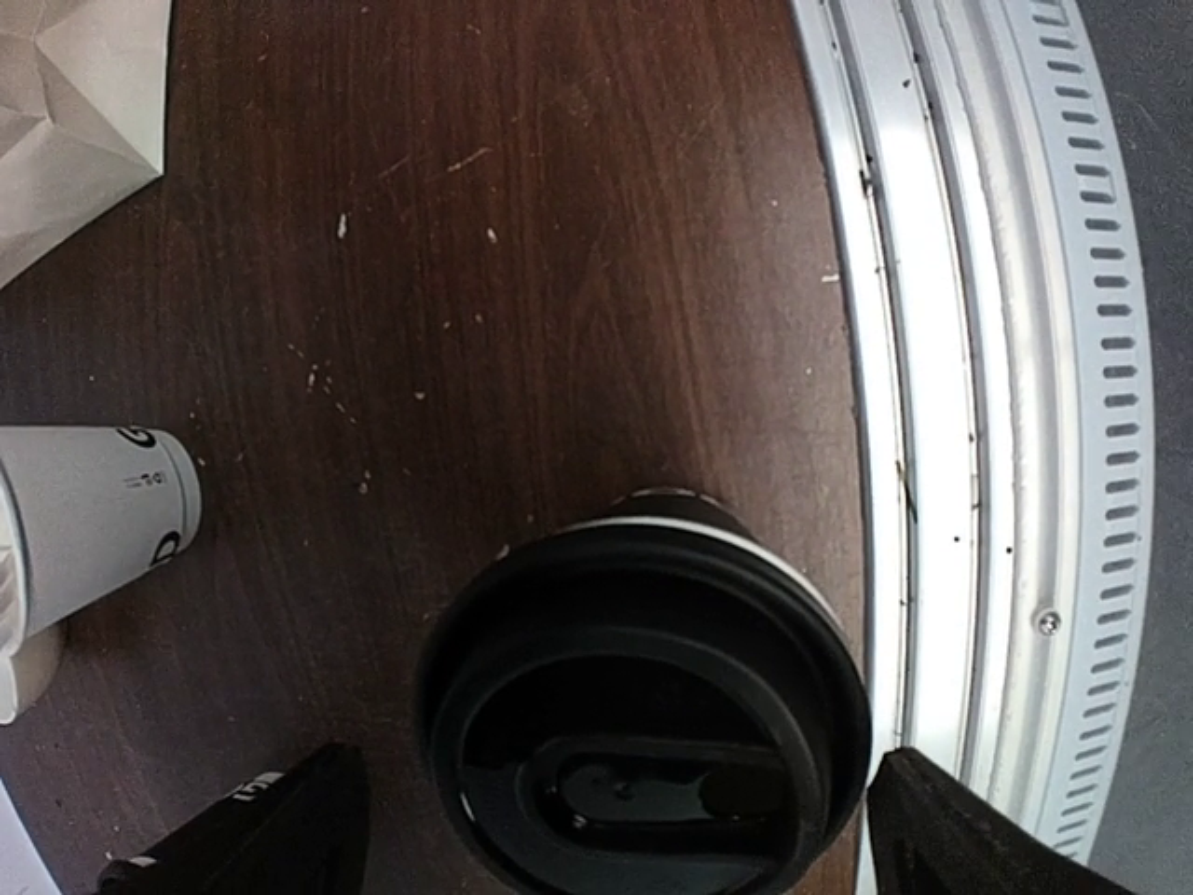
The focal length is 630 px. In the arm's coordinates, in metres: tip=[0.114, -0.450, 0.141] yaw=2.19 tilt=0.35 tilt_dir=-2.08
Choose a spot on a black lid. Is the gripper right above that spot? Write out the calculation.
Black lid: pixel (644, 716)
Where the gripper would land: (623, 778)
Error right in the image ≈ 0.003 m
Error up in the image ≈ 0.013 m
Image right, in the arm's axes = (cos(yaw), sin(yaw)) = (cos(2.19), sin(2.19)) = (-0.580, 0.814)
Image up, in the arm's axes = (-sin(yaw), cos(yaw)) = (-0.814, -0.580)
Move = error right × image right + error up × image up = 0.003 × (-0.580, 0.814) + 0.013 × (-0.814, -0.580) = (-0.012, -0.005) m
New position = tip + move = (0.114, -0.450) + (-0.012, -0.005) = (0.102, -0.455) m
Distance to move = √((-0.012)² + (-0.005)²) = 0.013 m
Lined up (within 0.02 m)? 0.013 < 0.02, so yes
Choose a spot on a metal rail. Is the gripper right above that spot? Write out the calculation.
Metal rail: pixel (970, 373)
Where the gripper would land: (623, 778)
Error right in the image ≈ 0.104 m
Error up in the image ≈ 0.074 m
Image right, in the arm's axes = (cos(yaw), sin(yaw)) = (cos(2.19), sin(2.19)) = (-0.580, 0.814)
Image up, in the arm's axes = (-sin(yaw), cos(yaw)) = (-0.814, -0.580)
Move = error right × image right + error up × image up = 0.104 × (-0.580, 0.814) + 0.074 × (-0.814, -0.580) = (-0.121, 0.042) m
New position = tip + move = (0.114, -0.450) + (-0.121, 0.042) = (-0.007, -0.408) m
Distance to move = √((-0.121)² + 0.042²) = 0.128 m
Lined up (within 0.02 m)? 0.128 ≥ 0.02, so no
